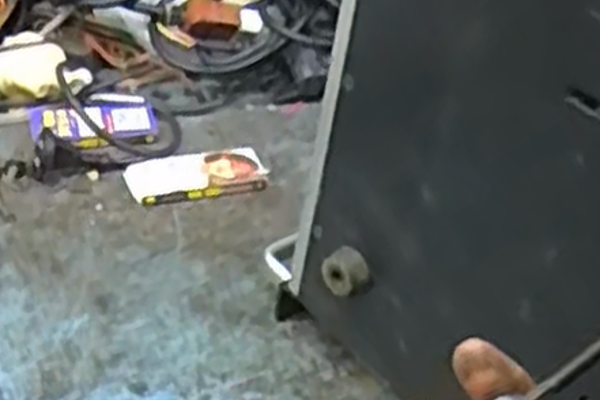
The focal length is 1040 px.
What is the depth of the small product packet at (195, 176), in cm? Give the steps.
Edges: (124, 183), (266, 168)
Physical size ≈ 9.8 cm
Size in pixels = √((266 − 124)² + (183 − 168)²) = 143 px
Distance = focal length × physical size ÷ size in pixels = 1040 × 9.8 ÷ 143 = 71.3 cm
